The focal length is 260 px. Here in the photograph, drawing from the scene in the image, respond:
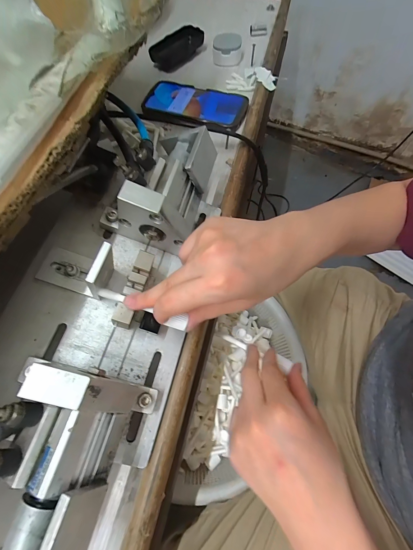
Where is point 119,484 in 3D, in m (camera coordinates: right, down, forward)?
(-0.077, 0.186, 0.228)

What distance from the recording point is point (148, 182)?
0.24 meters

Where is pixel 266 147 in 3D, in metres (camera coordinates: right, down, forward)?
(0.349, -0.741, 1.491)

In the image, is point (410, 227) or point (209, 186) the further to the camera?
point (209, 186)

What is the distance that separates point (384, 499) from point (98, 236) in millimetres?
416

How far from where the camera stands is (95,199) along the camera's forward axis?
277 millimetres

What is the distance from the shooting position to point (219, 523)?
0.31 m

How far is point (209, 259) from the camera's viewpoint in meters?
0.17

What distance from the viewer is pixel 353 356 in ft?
1.21

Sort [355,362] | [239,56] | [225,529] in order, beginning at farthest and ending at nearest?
[239,56] > [355,362] > [225,529]

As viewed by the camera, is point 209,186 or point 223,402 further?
point 223,402

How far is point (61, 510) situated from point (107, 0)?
39.9 cm

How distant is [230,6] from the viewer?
1.989ft

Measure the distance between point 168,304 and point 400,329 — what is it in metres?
0.33

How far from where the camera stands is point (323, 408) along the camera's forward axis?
37.8 cm

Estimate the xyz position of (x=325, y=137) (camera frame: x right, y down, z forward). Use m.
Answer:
(0.614, -0.710, 1.330)

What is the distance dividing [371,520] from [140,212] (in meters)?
0.41

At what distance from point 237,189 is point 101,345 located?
253 millimetres

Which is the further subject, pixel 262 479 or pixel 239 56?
pixel 239 56

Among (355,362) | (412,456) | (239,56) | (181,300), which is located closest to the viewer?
(181,300)

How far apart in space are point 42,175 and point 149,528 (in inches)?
11.34

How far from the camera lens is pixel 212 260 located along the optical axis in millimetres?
170

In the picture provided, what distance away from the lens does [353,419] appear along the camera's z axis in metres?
0.32
